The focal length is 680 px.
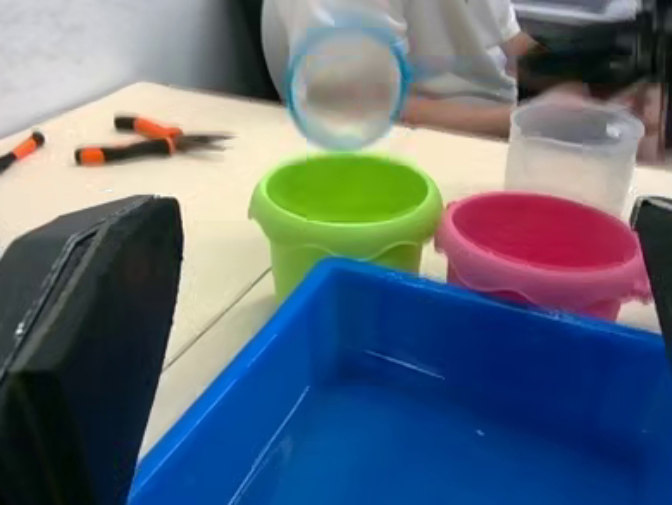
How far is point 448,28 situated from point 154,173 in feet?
1.560

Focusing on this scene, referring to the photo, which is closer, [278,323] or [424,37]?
[278,323]

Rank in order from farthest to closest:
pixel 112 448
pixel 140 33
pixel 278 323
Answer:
pixel 140 33 > pixel 278 323 > pixel 112 448

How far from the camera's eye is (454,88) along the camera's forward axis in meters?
0.935

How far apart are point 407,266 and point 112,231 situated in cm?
31.9

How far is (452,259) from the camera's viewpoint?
35.4 cm

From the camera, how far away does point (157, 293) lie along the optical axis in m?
0.088

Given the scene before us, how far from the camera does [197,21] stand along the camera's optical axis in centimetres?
93.4

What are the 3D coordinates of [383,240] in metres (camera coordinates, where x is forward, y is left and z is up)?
(0.369, -0.025, 0.007)

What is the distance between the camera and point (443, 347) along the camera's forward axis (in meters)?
0.351

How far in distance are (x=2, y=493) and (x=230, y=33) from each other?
101.2 cm

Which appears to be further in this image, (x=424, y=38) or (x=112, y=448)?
(x=424, y=38)

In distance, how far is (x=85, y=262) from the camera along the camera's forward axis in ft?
0.228

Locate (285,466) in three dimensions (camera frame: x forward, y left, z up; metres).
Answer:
(0.323, 0.025, -0.102)

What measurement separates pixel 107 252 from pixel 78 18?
0.786 metres

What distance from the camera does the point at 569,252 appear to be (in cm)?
39.7

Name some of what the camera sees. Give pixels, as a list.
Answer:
- clear cup (569, 152)

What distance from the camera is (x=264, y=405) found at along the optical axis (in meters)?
0.310
